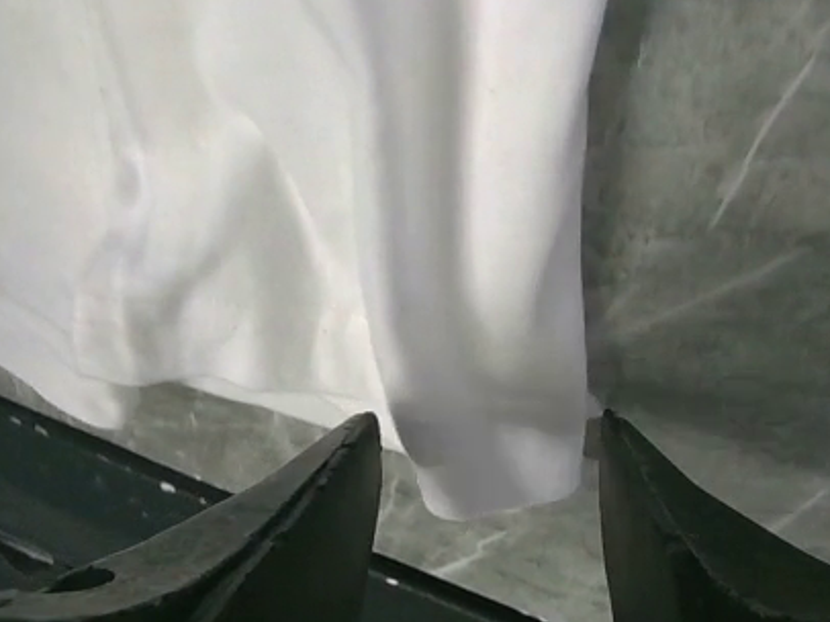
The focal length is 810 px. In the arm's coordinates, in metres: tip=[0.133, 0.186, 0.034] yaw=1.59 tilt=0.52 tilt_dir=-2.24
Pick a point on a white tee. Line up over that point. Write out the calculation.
White tee: pixel (219, 121)
Where the gripper would land: (501, 413)
Offset right in the image: about -0.067 m
Offset up in the image: about 0.045 m
Image right, in the arm's axes = (cos(yaw), sin(yaw)) = (cos(1.59), sin(1.59)) = (-0.019, 1.000)
Image up, in the arm's axes = (-sin(yaw), cos(yaw)) = (-1.000, -0.019)
Move = offset right * image right + offset up * image up = -0.067 * (-0.019, 1.000) + 0.045 * (-1.000, -0.019) = (-0.044, -0.068) m
New position = tip + move = (0.133, 0.186) + (-0.044, -0.068) = (0.089, 0.118) m
Distance to move = sqrt((-0.044)^2 + (-0.068)^2) = 0.081 m
Lined up already (within 0.02 m)? 0.081 >= 0.02, so no
